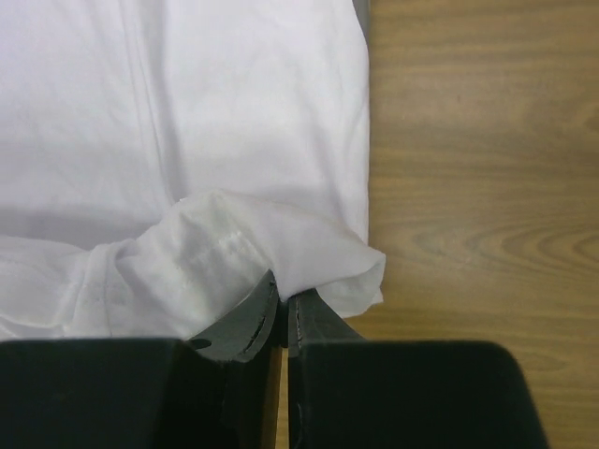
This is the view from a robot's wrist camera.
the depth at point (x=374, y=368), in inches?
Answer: The depth of point (x=374, y=368) is 1.3 inches.
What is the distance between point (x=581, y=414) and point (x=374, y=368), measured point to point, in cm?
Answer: As the crow flies, point (x=581, y=414) to point (x=374, y=368) is 28.6 centimetres.
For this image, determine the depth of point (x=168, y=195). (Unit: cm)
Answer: The camera is separated from point (x=168, y=195) by 21.3 centimetres.
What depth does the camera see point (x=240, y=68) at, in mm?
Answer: Looking through the camera, point (x=240, y=68) is about 194 millimetres away.
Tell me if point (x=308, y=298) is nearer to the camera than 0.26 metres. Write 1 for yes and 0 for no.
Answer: 1
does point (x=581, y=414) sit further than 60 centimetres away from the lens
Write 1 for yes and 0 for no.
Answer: 0
